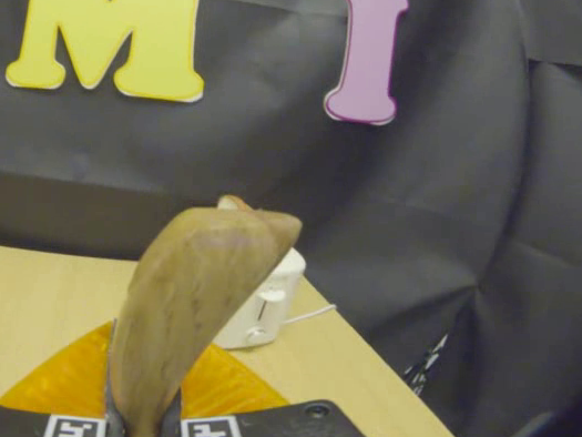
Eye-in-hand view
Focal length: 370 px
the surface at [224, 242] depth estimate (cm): 8.0
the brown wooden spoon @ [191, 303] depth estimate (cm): 7.9
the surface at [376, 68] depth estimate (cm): 61.1
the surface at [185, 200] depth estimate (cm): 61.7
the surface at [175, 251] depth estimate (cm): 7.8
